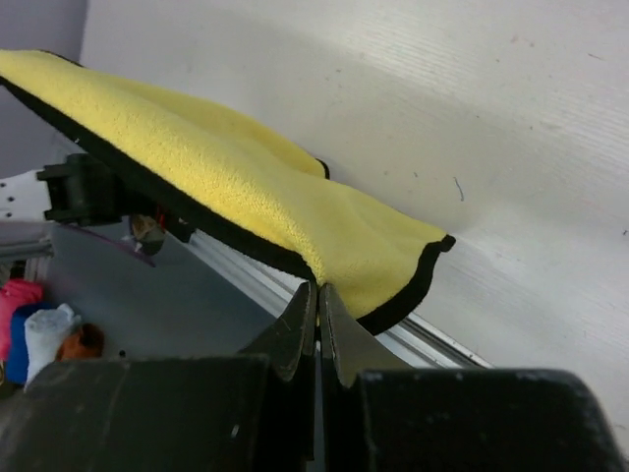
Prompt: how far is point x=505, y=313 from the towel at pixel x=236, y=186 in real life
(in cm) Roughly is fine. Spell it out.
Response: thirty-one centimetres

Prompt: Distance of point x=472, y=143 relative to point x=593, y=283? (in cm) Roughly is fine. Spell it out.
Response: sixteen centimetres

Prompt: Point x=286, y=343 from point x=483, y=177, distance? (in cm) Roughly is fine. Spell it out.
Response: thirty-two centimetres

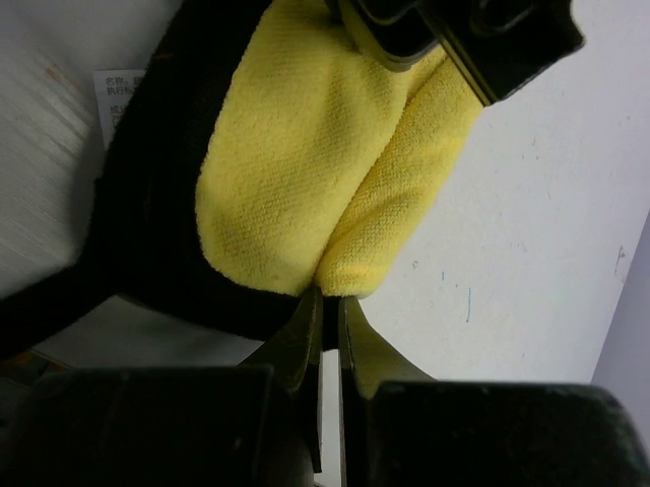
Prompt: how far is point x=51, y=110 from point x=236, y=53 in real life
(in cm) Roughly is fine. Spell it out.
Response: six centimetres

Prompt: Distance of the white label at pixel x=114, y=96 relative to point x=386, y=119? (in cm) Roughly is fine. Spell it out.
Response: nine centimetres

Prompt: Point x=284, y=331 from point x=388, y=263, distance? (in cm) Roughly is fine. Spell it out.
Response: seven centimetres

